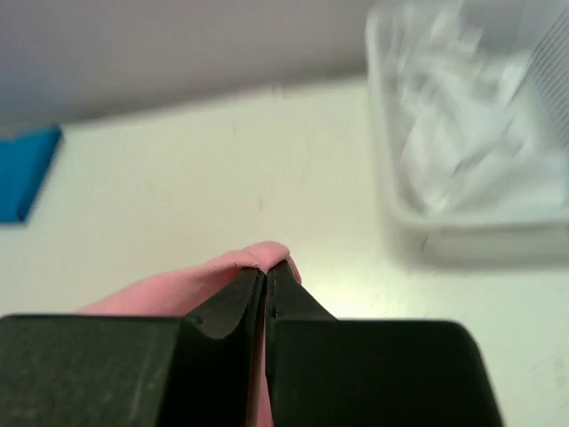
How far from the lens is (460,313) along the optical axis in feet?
1.283

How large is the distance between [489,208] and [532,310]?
0.118 metres

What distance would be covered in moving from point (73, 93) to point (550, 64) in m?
0.802

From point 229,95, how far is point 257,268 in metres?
0.591

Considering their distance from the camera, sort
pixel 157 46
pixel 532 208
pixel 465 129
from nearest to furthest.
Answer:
pixel 532 208
pixel 465 129
pixel 157 46

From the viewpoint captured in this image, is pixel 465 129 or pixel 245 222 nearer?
pixel 465 129

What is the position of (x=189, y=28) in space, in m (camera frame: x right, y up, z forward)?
(-0.148, 0.297, 0.537)

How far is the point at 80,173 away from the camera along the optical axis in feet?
2.143

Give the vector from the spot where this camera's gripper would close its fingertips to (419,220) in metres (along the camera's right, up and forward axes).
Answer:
(0.139, 0.015, 0.193)

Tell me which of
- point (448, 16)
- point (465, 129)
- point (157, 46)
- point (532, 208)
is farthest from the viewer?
point (157, 46)

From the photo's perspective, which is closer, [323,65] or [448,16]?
[448,16]

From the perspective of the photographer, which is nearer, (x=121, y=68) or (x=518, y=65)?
(x=518, y=65)

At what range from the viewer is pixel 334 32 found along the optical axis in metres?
0.535

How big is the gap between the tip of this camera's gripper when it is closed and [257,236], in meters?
0.351

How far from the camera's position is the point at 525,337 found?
36.5cm

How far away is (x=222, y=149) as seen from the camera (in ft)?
1.927

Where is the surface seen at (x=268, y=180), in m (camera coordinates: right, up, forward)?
(-0.024, 0.059, 0.536)

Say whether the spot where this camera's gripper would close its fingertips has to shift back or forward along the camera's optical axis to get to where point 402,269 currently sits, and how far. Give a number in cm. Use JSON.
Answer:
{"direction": "forward", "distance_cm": 27.9}

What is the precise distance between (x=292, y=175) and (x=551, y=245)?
1.107 ft

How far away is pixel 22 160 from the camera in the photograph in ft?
2.169

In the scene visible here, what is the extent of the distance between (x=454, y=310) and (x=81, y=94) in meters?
0.742

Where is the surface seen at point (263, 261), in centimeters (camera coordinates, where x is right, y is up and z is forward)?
(-0.8, -1.5, 12.7)

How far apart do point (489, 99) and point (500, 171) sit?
0.138 metres

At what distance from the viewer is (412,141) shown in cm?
44.9

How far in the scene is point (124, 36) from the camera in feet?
1.818

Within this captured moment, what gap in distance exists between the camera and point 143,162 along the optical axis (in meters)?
0.622

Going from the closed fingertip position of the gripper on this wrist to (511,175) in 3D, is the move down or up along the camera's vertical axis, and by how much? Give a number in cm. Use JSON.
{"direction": "up", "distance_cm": 6.3}
